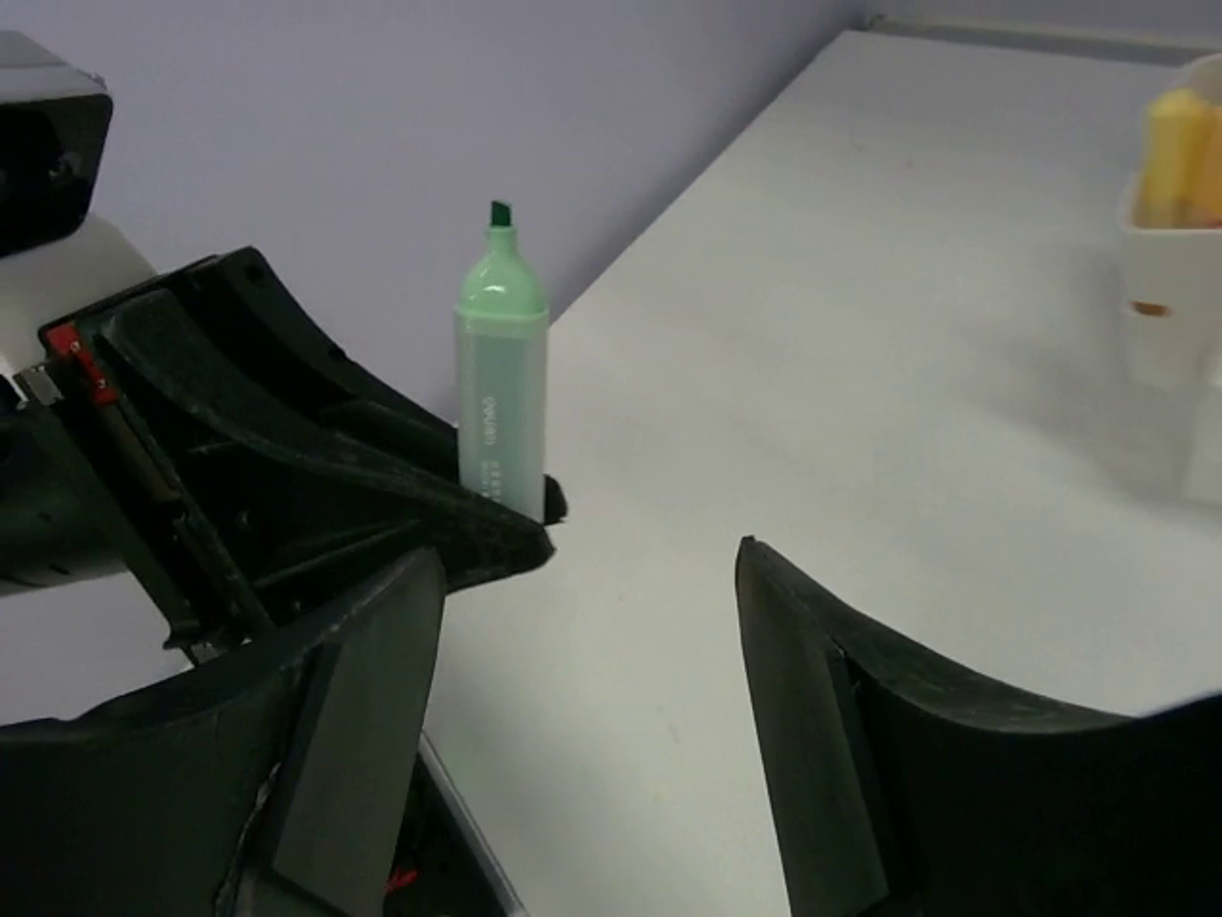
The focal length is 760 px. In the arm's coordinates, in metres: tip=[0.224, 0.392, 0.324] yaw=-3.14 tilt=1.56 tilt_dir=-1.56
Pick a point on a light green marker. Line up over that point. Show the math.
Light green marker: at (503, 306)
Where the gripper would land: (886, 856)
Gap right in the picture ≈ -0.013 m
Gap up in the picture ≈ 0.063 m
Picture right, in the arm's axes = (cos(yaw), sin(yaw)) = (cos(-3.14), sin(-3.14)) = (-1.000, -0.002)
Picture up, in the arm's axes = (-sin(yaw), cos(yaw)) = (0.002, -1.000)
Move = gap right · picture right + gap up · picture up = -0.013 · (-1.000, -0.002) + 0.063 · (0.002, -1.000) = (0.013, -0.063) m
Goal = tip + move = (0.224, 0.392) + (0.013, -0.063) = (0.237, 0.329) m
Length of the move = √(0.013² + (-0.063)²) = 0.064 m
Lined up before moving (within 0.02 m)? 0.064 ≥ 0.02, so no
